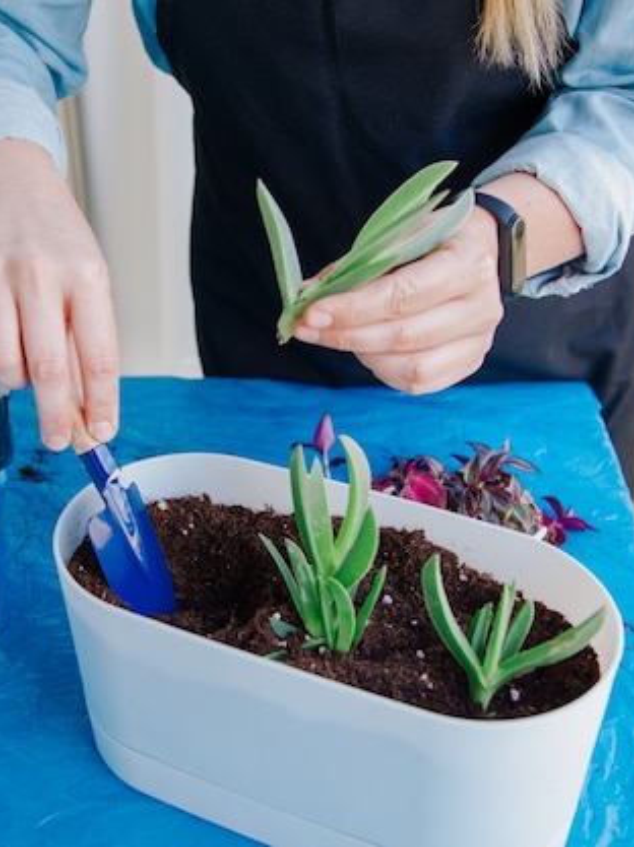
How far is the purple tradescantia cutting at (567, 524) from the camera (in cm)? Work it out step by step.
Endpoints: (543, 497), (589, 531)
Physical span ~ 4.4 cm
Apparent span = sqrt((589 - 543)**2 + (531 - 497)**2) = 57 px
Focal length ~ 1050 px
Distance from the camera = focal length * physical span / apparent span = 1050 * 4.4 / 57 = 81.1 cm
